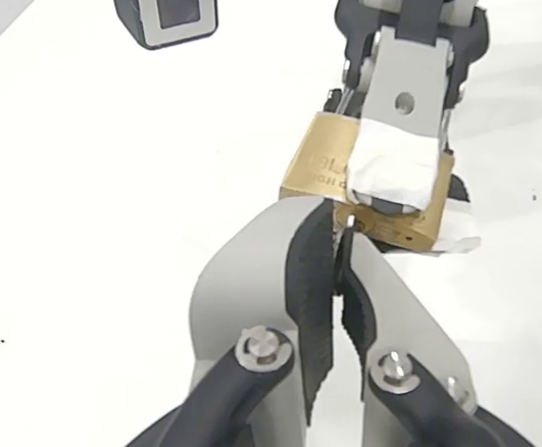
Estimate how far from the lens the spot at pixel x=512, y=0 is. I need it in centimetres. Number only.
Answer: 48.3
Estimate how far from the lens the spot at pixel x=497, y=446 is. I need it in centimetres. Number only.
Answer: 6.9
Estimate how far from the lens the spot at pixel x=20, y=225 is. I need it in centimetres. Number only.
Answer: 38.1
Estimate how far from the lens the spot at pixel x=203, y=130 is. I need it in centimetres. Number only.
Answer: 42.0
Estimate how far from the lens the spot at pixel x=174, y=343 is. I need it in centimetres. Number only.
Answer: 29.7
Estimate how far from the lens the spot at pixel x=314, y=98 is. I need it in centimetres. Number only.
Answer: 42.5
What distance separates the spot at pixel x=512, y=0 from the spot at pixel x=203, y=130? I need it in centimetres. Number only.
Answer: 35.1
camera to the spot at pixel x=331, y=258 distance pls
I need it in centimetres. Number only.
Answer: 12.0
